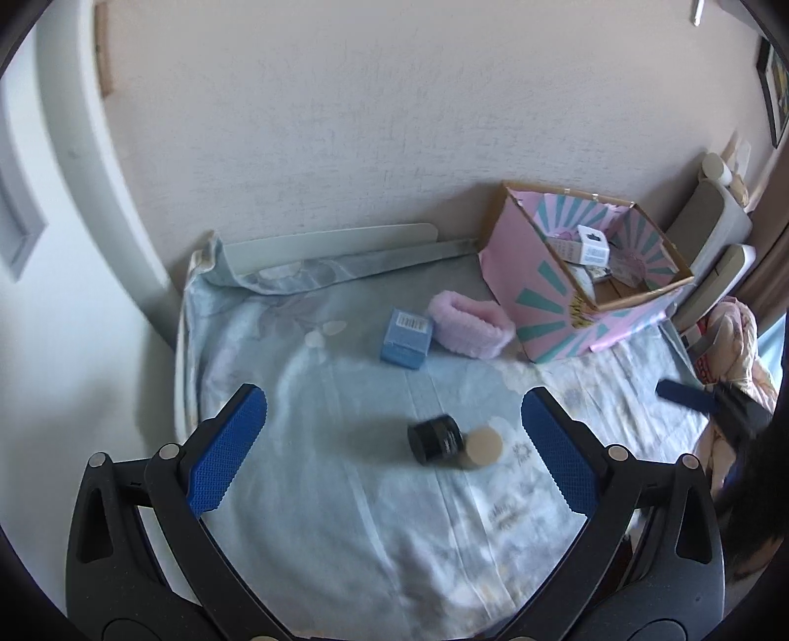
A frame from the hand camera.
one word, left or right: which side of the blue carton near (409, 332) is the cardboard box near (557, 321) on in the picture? right
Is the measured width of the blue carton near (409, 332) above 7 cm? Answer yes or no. no
